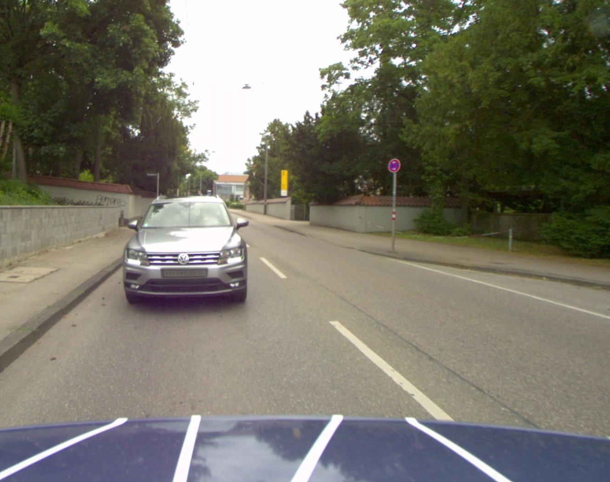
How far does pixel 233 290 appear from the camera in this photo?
580cm

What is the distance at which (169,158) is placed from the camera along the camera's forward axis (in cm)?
2335

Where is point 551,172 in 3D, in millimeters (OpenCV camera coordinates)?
(7409, -2263, 15739)

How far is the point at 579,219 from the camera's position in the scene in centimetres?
1552

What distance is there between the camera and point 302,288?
26.5 ft

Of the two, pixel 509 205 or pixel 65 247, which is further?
pixel 509 205

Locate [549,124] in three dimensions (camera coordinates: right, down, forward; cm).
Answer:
(759, -391, 1603)

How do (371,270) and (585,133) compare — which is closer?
(371,270)

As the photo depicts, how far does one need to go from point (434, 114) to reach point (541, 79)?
2719mm

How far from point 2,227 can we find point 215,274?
16.1 feet

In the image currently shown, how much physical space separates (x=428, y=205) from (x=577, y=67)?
1151cm

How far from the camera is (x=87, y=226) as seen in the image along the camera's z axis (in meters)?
13.4

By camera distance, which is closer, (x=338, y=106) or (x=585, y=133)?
(x=585, y=133)

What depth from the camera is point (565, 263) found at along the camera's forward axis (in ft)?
47.5

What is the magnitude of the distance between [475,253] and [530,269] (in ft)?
10.8

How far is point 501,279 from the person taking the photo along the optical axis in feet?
37.7

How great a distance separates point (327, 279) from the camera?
9241 millimetres

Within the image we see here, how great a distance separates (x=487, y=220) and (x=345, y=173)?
7.27 meters

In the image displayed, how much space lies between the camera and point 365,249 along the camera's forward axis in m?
16.5

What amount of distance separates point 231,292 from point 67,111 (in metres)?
14.4

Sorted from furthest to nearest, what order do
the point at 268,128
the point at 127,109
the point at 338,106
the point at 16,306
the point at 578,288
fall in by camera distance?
the point at 268,128 → the point at 338,106 → the point at 127,109 → the point at 578,288 → the point at 16,306

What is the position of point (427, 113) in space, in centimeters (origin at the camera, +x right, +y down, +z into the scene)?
(355, -405, 1435)

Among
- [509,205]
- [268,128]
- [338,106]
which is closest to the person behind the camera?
[338,106]
